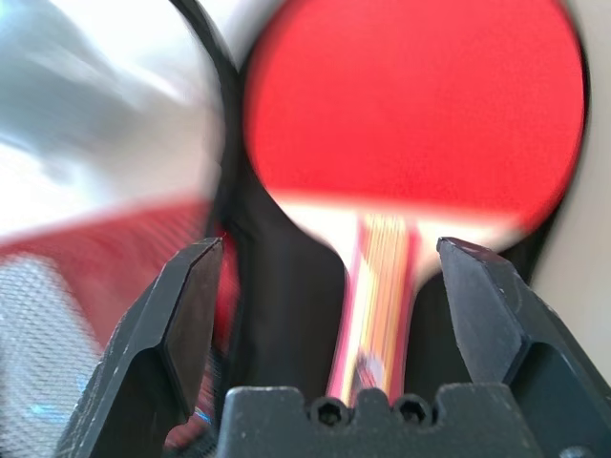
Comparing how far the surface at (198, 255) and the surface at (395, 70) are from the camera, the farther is the surface at (395, 70).
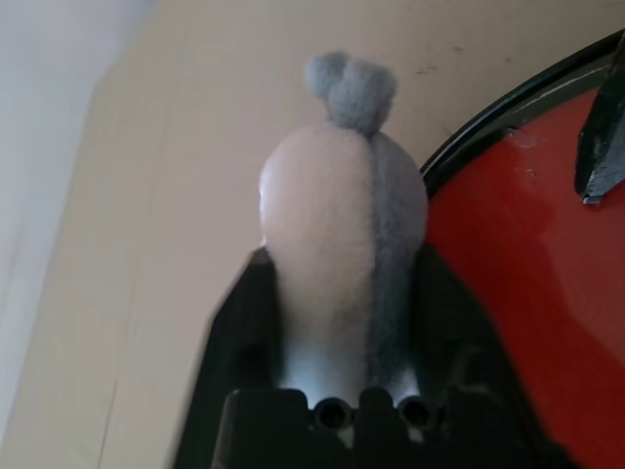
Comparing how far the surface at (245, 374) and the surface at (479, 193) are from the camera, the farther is the surface at (479, 193).
